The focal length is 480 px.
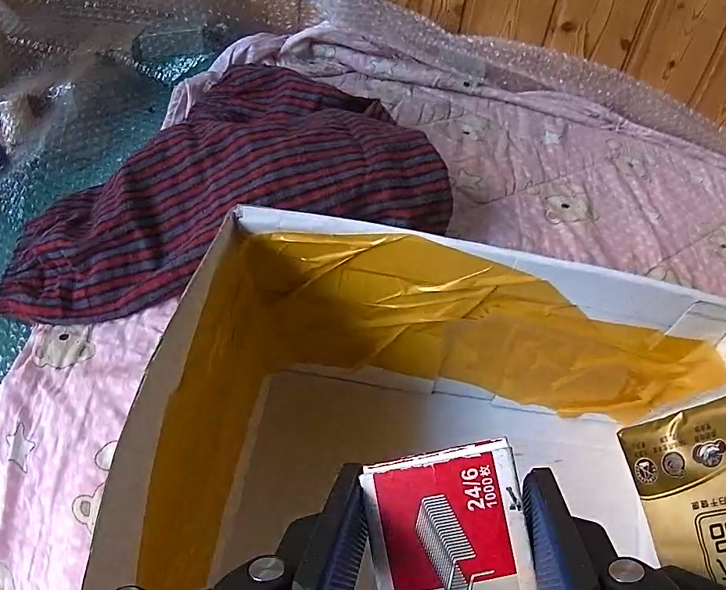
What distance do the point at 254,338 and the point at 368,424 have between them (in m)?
0.08

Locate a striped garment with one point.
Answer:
[222,203]

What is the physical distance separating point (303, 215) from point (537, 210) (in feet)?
0.84

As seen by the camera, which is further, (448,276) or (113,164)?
(113,164)

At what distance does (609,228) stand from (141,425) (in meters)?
0.37

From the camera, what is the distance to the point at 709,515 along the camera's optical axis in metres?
0.08

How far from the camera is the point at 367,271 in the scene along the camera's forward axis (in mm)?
191

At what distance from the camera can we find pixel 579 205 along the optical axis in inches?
15.00

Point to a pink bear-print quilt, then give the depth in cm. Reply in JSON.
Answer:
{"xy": [720, 232], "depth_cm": 38.4}

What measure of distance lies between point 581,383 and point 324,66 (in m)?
0.44

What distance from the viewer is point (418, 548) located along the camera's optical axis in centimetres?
9.9

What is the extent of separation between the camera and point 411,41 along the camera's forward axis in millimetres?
438

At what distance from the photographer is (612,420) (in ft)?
0.81

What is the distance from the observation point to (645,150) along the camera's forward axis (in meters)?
0.45

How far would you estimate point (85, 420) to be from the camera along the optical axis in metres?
0.25

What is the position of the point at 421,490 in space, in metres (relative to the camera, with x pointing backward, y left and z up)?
(-0.104, -0.013, -0.045)

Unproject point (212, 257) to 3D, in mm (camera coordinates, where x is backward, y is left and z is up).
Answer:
(-169, 55, 14)

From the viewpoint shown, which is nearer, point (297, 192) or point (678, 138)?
point (297, 192)

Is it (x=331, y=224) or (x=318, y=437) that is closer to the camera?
(x=331, y=224)
